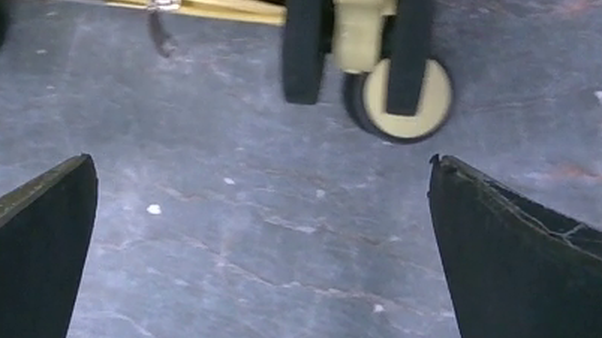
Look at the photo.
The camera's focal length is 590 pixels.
**In this wrist-cam shot, is the black wheel located at <309, 5> right of the fingers? (Y/N)**
Y

**Report the depth value at the black wheel located at <309, 5>. A rough figure will do. Tell me briefly.**
Estimated at 0.19 m.

